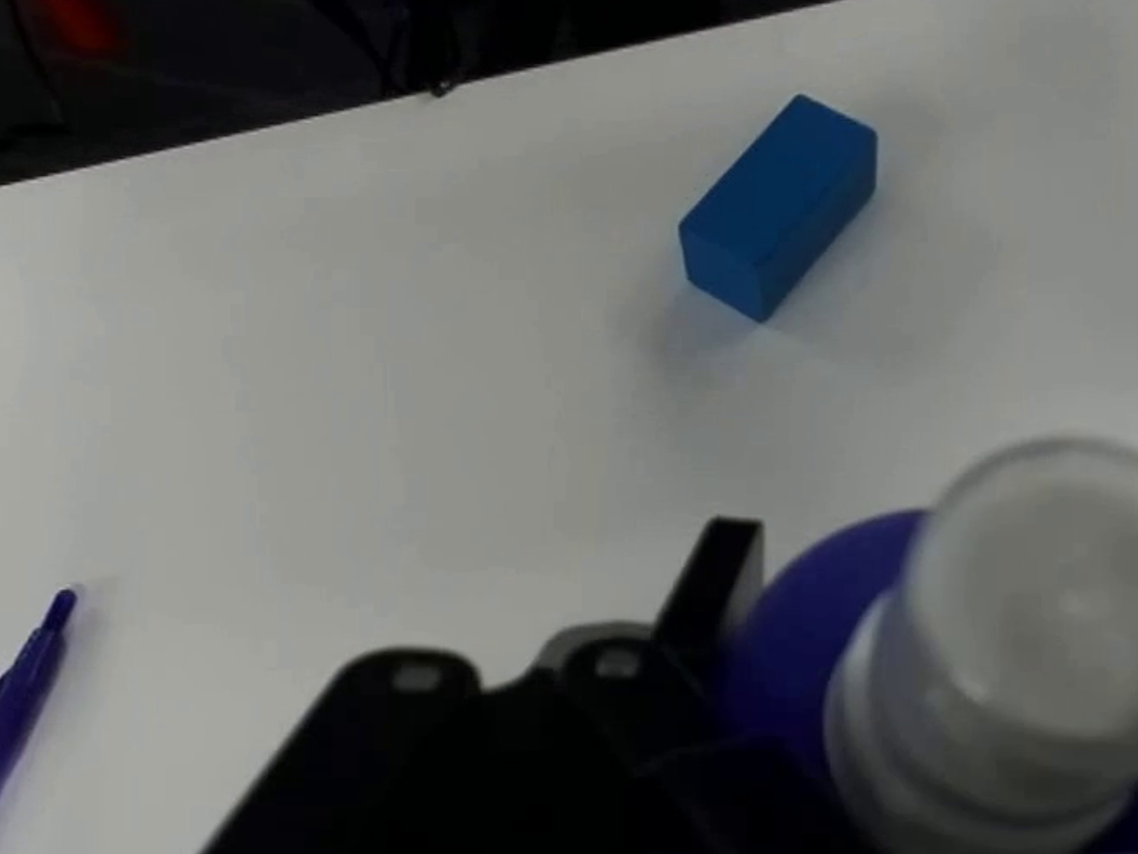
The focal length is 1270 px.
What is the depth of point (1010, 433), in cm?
35.4
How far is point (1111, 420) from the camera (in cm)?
35.1
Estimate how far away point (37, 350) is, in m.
0.423
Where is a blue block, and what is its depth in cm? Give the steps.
Location: (775, 206)
Edge pixels: (704, 293), (853, 120)
Span in pixels = √((853 - 704)² + (293 - 120)²) = 228 px
Real span ≈ 6.8 cm
Depth = focal length × real span / span in pixels = 1270 × 6.8 / 228 = 37.9 cm
